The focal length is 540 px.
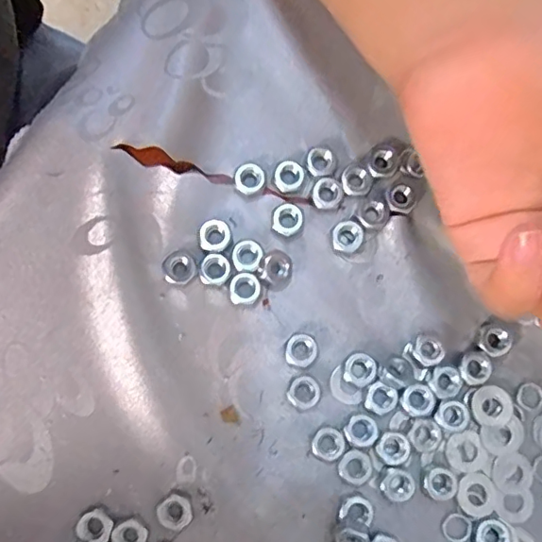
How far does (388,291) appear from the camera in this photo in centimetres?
22.9

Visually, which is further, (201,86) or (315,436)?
(201,86)

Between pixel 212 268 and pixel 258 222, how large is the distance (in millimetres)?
28

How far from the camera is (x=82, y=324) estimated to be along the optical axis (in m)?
0.215

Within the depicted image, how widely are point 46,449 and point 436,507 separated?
15.5 centimetres

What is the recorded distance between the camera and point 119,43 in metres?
0.242

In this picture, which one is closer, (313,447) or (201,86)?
(313,447)

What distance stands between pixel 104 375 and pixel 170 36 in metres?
0.147

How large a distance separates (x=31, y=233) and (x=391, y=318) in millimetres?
153

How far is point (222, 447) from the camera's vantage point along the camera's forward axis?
8.25 inches

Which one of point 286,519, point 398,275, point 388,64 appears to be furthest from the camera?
point 398,275

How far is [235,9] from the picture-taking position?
24.3 centimetres

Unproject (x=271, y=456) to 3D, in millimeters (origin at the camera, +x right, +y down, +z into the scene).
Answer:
(0, 74, 211)

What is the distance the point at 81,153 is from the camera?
22.8cm

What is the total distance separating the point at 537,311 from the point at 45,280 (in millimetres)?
180

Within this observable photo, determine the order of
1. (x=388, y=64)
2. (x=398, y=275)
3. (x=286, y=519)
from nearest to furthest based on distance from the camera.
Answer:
(x=388, y=64) → (x=286, y=519) → (x=398, y=275)

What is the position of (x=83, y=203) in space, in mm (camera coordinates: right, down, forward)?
(-78, -28, 223)

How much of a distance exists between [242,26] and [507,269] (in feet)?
0.514

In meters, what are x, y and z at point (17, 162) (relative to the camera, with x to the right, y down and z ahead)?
(-0.110, -0.047, 0.233)

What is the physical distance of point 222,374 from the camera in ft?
0.708

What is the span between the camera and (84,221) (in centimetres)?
22.3

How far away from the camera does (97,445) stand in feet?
0.679
